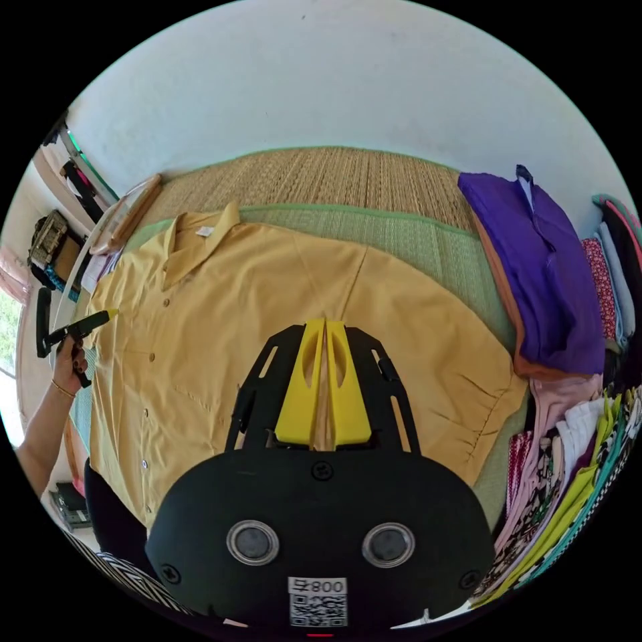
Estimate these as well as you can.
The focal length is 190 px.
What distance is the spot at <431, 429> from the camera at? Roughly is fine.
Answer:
I'd estimate 185 millimeters.
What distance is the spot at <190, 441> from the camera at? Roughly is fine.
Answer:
I'd estimate 203 millimeters.
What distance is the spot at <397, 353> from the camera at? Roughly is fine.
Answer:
I'd estimate 217 millimeters.
